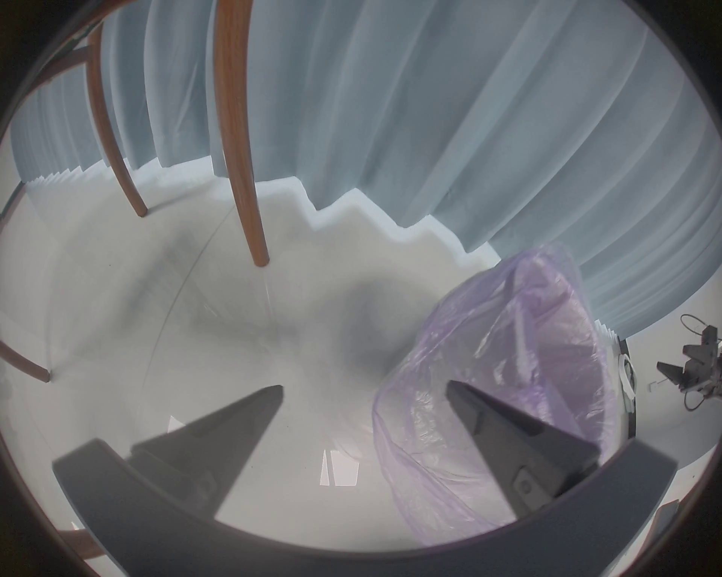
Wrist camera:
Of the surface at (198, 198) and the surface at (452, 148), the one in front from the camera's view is the surface at (452, 148).
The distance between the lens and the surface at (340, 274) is thirty-five centimetres.
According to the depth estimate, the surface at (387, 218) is forty-seven centimetres from the camera.
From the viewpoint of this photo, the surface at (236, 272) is twenty-nine centimetres away.
